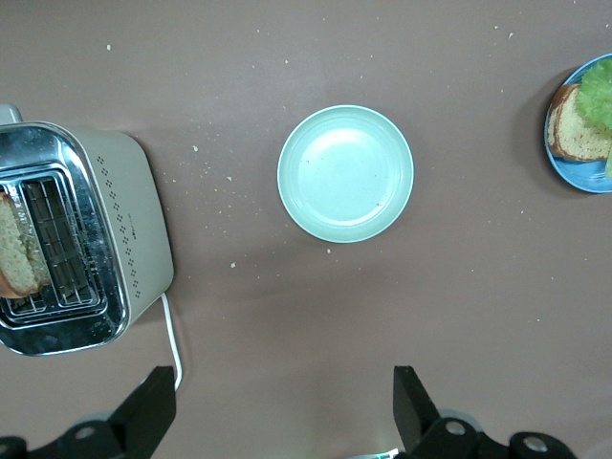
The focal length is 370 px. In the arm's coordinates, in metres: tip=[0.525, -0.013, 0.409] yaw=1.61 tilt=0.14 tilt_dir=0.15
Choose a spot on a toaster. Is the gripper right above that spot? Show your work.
Toaster: at (79, 184)
Where the gripper would land: (297, 213)
Gap right in the picture ≈ -0.220 m
Gap up in the picture ≈ 0.067 m
Picture right, in the arm's axes = (cos(yaw), sin(yaw)) = (cos(1.61), sin(1.61)) = (-0.039, 0.999)
Picture up, in the arm's axes = (-sin(yaw), cos(yaw)) = (-0.999, -0.039)
Move = gap right * picture right + gap up * picture up = -0.220 * (-0.039, 0.999) + 0.067 * (-0.999, -0.039) = (-0.058, -0.222) m
New position = tip + move = (0.525, -0.013) + (-0.058, -0.222) = (0.467, -0.235) m
Length of the move = sqrt((-0.058)^2 + (-0.222)^2) = 0.229 m
Lined up (within 0.02 m)? 0.229 >= 0.02, so no
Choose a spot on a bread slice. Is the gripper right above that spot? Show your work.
Bread slice: at (24, 273)
Where the gripper would land: (297, 213)
Gap right in the picture ≈ -0.280 m
Gap up in the picture ≈ -0.021 m
Picture right, in the arm's axes = (cos(yaw), sin(yaw)) = (cos(1.61), sin(1.61)) = (-0.039, 0.999)
Picture up, in the arm's axes = (-sin(yaw), cos(yaw)) = (-0.999, -0.039)
Move = gap right * picture right + gap up * picture up = -0.280 * (-0.039, 0.999) + (-0.021) * (-0.999, -0.039) = (0.032, -0.279) m
New position = tip + move = (0.525, -0.013) + (0.032, -0.279) = (0.557, -0.292) m
Length of the move = sqrt(0.032^2 + (-0.279)^2) = 0.281 m
Lined up (within 0.02 m)? 0.281 >= 0.02, so no
